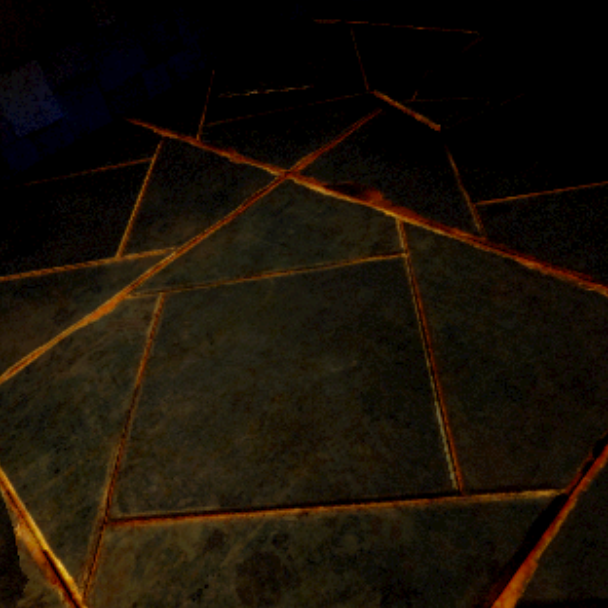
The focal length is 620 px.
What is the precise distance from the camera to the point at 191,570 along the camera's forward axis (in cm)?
265

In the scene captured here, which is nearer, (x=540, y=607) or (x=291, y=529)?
(x=540, y=607)

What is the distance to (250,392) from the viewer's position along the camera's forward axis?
325 cm

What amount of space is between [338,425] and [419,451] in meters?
0.39

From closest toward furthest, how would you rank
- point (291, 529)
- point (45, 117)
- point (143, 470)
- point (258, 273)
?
point (291, 529), point (143, 470), point (258, 273), point (45, 117)

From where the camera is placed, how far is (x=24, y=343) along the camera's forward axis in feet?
12.8

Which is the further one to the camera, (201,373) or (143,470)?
(201,373)

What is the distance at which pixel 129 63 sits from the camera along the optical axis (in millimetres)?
6177

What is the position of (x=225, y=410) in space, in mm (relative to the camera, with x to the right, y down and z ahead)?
(-409, 517, 3205)

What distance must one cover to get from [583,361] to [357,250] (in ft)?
4.65

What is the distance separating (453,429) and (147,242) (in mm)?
2575

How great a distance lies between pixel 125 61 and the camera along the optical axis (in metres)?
6.14

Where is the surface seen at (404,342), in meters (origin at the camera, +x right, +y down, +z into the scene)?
(0.50, 0.17, 3.30)

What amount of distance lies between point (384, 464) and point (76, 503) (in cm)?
143

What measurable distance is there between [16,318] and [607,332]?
350cm

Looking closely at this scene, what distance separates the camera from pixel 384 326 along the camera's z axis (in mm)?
3400

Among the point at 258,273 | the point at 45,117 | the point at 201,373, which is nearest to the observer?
the point at 201,373

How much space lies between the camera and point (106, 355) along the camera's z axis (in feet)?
12.0

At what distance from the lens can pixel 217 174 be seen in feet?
16.3

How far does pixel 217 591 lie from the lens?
101 inches

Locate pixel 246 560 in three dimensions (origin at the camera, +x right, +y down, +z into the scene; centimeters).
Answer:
(-24, 101, 264)

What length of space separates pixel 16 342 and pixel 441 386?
8.64ft
